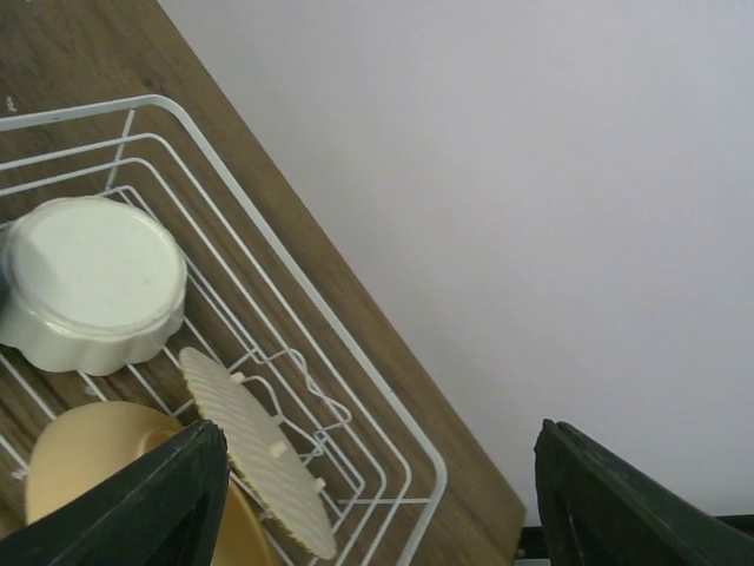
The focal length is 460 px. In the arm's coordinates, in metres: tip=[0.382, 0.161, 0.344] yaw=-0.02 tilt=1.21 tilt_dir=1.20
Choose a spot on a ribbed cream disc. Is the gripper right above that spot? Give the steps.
Ribbed cream disc: pixel (253, 466)
Going straight down, the gripper lands at: (34, 557)
Error right in the picture ≈ 0.067 m
Error up in the picture ≈ 0.041 m
Picture right, in the arm's axes = (cos(yaw), sin(yaw)) = (cos(-0.02), sin(-0.02)) = (1.000, -0.020)
Picture up, in the arm's axes = (-sin(yaw), cos(yaw)) = (0.020, 1.000)
Move = error right · picture right + error up · picture up = 0.067 · (1.000, -0.020) + 0.041 · (0.020, 1.000) = (0.068, 0.040) m
Goal = tip + move = (0.382, 0.161) + (0.068, 0.040) = (0.450, 0.201) m
Distance to move = √(0.068² + 0.040²) = 0.079 m
Lined up (within 0.02 m)? 0.079 ≥ 0.02, so no
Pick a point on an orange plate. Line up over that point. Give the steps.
Orange plate: pixel (83, 460)
Going straight down, the gripper lands at: (34, 557)
Error right in the picture ≈ -0.019 m (as if seen from straight overhead; perspective puts the point's pixel right of the landing spot)
Error up in the picture ≈ 0.030 m
Picture right, in the arm's axes = (cos(yaw), sin(yaw)) = (cos(-0.02), sin(-0.02)) = (1.000, -0.020)
Picture up, in the arm's axes = (-sin(yaw), cos(yaw)) = (0.020, 1.000)
Move = error right · picture right + error up · picture up = -0.019 · (1.000, -0.020) + 0.030 · (0.020, 1.000) = (-0.018, 0.030) m
Goal = tip + move = (0.382, 0.161) + (-0.018, 0.030) = (0.364, 0.191) m
Distance to move = √((-0.018)² + 0.030²) = 0.035 m
Already lined up (within 0.02 m)? 0.035 ≥ 0.02, so no
